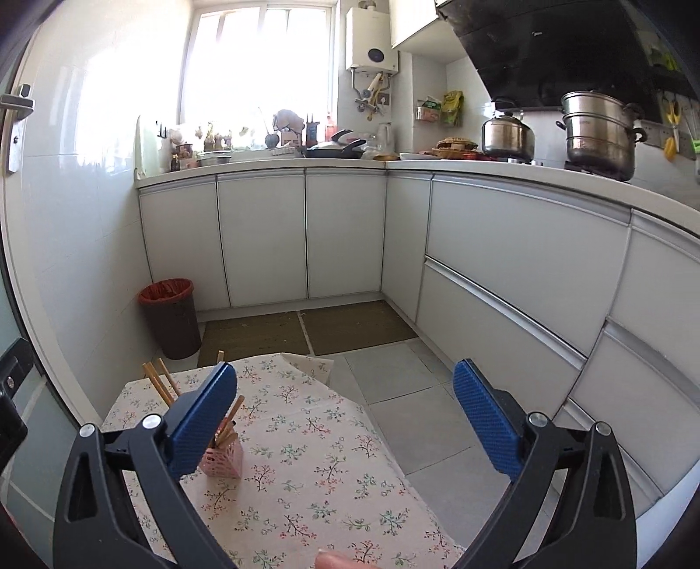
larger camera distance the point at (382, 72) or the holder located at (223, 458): the point at (382, 72)
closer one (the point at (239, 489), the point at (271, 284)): the point at (239, 489)
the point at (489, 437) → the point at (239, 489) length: 44.4 centimeters
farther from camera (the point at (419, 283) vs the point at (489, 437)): the point at (419, 283)
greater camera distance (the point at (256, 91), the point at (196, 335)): the point at (256, 91)
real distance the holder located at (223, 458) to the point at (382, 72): 203.5 centimeters
